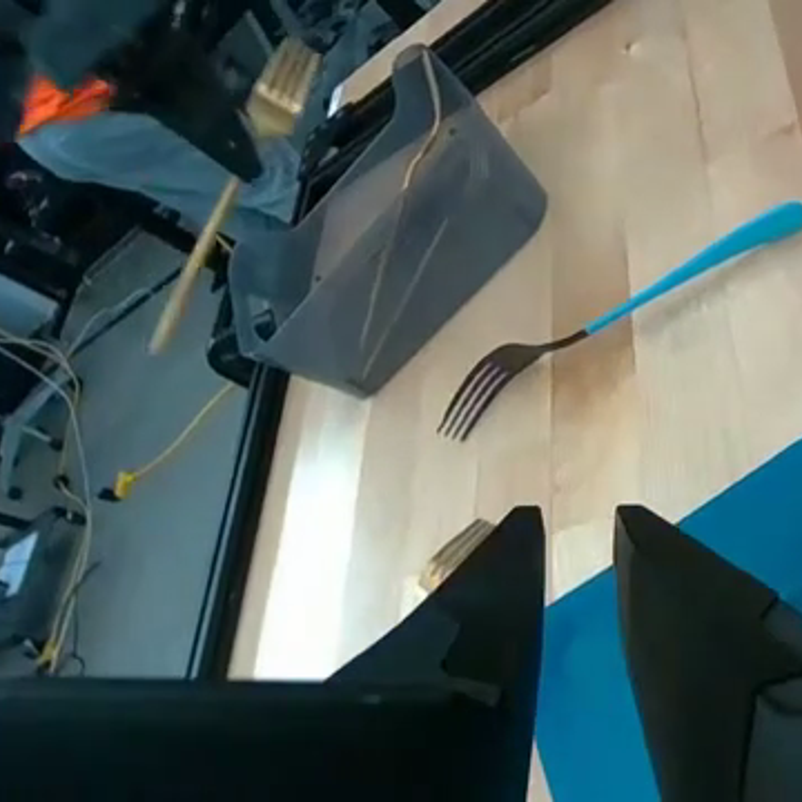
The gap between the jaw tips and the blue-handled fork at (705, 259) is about 24 cm.
